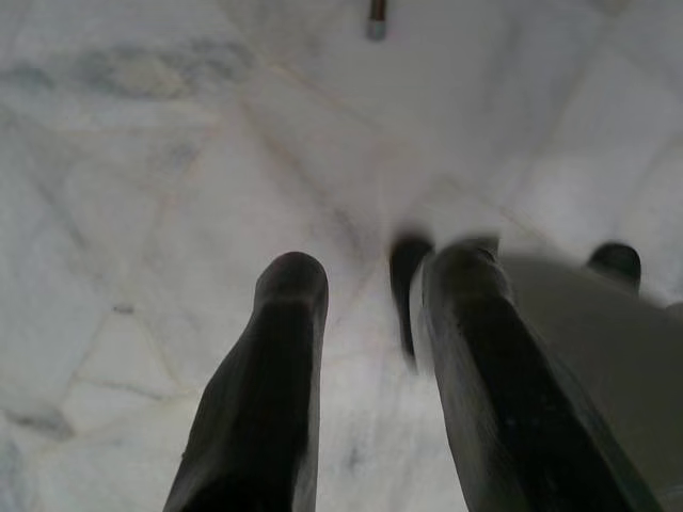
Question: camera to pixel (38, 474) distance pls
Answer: Roughly 66.7 centimeters

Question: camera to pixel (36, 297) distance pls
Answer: Roughly 63.6 centimeters

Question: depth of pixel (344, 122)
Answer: Roughly 58.0 centimeters

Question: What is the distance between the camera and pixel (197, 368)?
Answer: Roughly 63.0 centimeters

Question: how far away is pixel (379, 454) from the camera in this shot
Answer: Roughly 62.6 centimeters

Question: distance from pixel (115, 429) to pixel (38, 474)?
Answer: Roughly 14.8 centimeters

